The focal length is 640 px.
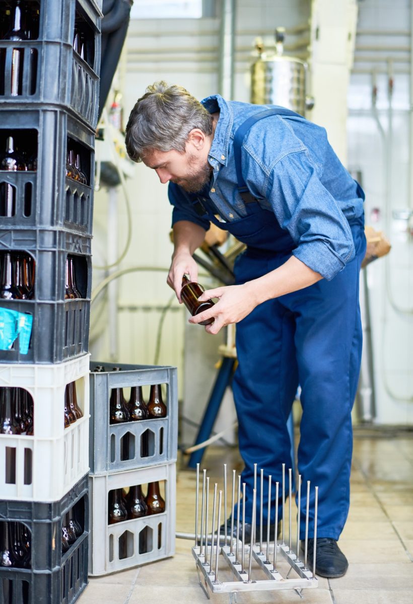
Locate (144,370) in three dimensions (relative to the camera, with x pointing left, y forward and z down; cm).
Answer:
(16, 169, 18)

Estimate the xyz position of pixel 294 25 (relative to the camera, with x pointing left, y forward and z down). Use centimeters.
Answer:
(-52, 381, -163)

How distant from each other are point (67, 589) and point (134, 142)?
105 centimetres

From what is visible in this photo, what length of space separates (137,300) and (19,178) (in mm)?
2532

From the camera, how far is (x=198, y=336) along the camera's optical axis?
125 inches

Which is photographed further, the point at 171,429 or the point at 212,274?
the point at 212,274

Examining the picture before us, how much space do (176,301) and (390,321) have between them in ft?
4.19

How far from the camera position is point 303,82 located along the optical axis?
10.0 feet

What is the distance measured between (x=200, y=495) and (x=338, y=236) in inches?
53.7

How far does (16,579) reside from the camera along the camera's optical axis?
1342 mm

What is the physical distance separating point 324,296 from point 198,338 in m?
1.54

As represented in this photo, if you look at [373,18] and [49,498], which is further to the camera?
[373,18]

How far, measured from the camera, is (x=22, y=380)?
1.31 meters

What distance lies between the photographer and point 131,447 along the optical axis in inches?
67.3

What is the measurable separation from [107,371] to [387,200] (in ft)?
8.49

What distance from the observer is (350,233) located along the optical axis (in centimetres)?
149

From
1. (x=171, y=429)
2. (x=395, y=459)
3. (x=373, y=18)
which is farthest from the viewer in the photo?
(x=373, y=18)

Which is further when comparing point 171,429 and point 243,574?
point 171,429

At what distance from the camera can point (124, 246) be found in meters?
3.84

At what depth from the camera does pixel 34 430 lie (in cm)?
132

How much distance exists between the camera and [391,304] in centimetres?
382

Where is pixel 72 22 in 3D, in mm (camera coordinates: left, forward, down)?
(274, 1316, -571)

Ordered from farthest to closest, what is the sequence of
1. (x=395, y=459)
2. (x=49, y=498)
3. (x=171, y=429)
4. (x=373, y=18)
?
(x=373, y=18) > (x=395, y=459) > (x=171, y=429) > (x=49, y=498)
